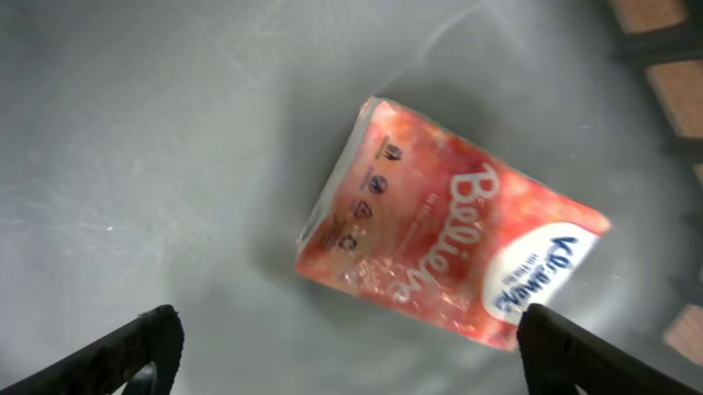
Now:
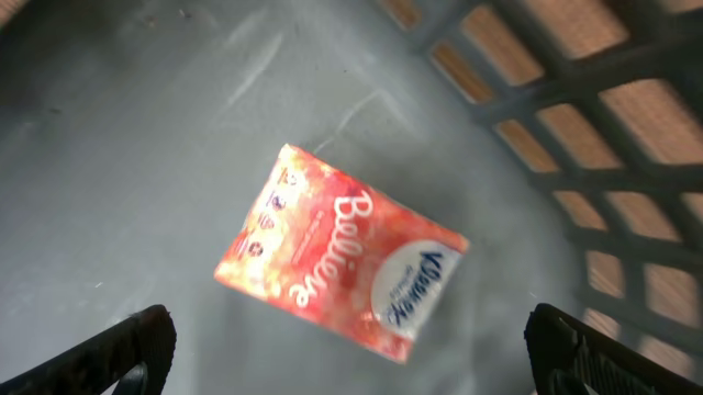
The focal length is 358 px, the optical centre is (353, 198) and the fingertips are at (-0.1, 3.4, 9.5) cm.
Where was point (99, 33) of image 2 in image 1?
out of view
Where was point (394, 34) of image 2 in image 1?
out of view
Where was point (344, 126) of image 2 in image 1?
[431, 47]
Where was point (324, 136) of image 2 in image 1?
[402, 59]
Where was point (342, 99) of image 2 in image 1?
[434, 5]
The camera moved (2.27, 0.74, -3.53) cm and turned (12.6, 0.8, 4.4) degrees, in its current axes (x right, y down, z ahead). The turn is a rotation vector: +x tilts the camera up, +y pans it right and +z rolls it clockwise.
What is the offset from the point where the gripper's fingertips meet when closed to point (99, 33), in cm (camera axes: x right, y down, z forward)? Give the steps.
Match in image 1: out of view, so can't triangulate
Estimated depth ≈ 13.1 cm
Right of the camera = (x - centre x) × depth / focal length = (99 - 353) × 13.1 / 358 = -9.3 cm
Down from the camera = (y - centre y) × depth / focal length = (33 - 198) × 13.1 / 358 = -6.0 cm
Offset = (right, down, depth) - fingertips = (-9.3, -6.0, 13.1) - (-0.1, 3.4, 9.5) = (-9.2, -9.4, 3.6) cm
Between the fingers? no
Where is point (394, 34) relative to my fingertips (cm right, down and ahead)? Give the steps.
Match in image 1: out of view, so can't triangulate
Estimated depth ≈ 13.9 cm
Right of the camera = (x - centre x) × depth / focal length = (394 - 353) × 13.9 / 358 = 1.6 cm
Down from the camera = (y - centre y) × depth / focal length = (34 - 198) × 13.9 / 358 = -6.4 cm
Offset = (right, down, depth) - fingertips = (1.6, -6.4, 13.9) - (-0.1, 3.4, 9.5) = (1.7, -9.8, 4.4) cm
Between the fingers? no
